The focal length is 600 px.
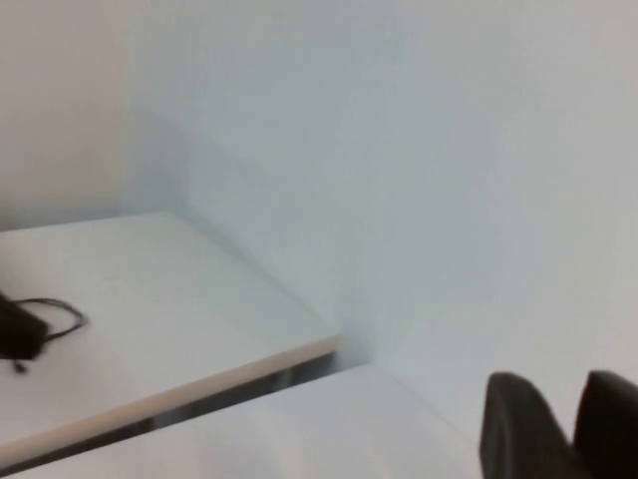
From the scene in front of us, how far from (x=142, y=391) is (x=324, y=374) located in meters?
0.294

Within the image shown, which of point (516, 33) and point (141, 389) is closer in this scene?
point (516, 33)

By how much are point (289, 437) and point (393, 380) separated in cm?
19.2

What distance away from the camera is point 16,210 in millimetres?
1242

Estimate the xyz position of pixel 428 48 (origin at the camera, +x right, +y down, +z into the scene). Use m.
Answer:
(0.130, -0.239, 0.712)

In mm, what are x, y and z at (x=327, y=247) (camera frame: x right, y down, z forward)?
(16, -7, 916)

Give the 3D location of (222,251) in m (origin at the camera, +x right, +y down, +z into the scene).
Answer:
(-0.181, -0.001, 1.162)

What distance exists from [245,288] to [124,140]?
1.737ft

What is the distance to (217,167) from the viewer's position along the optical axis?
113.1 centimetres

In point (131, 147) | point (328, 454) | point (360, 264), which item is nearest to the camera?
point (328, 454)

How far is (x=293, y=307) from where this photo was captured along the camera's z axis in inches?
39.53

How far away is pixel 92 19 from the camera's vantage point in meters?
1.174

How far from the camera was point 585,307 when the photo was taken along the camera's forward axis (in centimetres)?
60.1

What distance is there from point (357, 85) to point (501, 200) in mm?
269

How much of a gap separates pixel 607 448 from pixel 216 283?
0.969 meters

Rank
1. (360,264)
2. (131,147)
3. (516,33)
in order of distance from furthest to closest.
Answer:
1. (131,147)
2. (360,264)
3. (516,33)

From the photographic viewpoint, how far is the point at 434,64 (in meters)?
0.708

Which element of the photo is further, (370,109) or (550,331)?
(370,109)

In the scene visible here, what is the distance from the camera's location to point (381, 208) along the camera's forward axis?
81.2 cm

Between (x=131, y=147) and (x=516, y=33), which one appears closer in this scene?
(x=516, y=33)

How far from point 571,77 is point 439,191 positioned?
0.199 meters

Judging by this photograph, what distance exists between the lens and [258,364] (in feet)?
2.818

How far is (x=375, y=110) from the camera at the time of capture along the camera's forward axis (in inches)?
31.22
